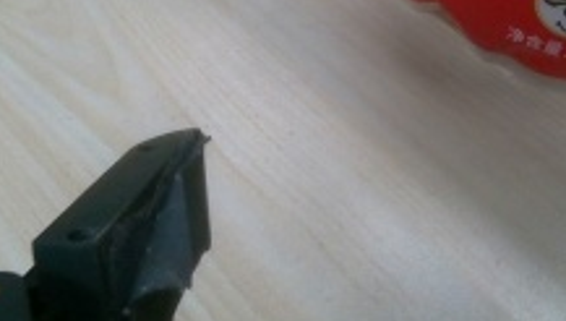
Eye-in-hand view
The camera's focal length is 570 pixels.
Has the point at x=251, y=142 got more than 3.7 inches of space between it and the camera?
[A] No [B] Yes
B
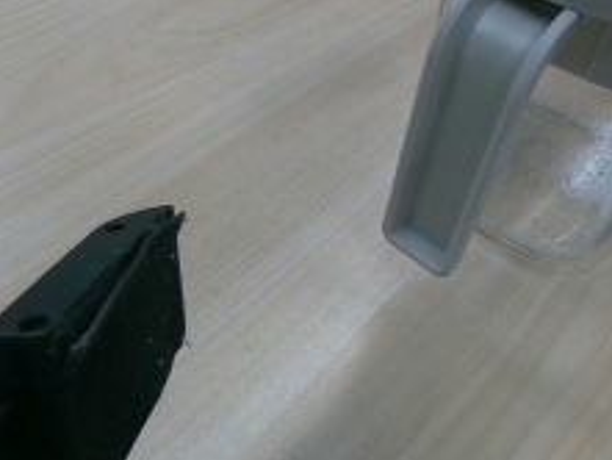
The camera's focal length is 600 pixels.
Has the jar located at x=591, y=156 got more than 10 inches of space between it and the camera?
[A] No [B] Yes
A
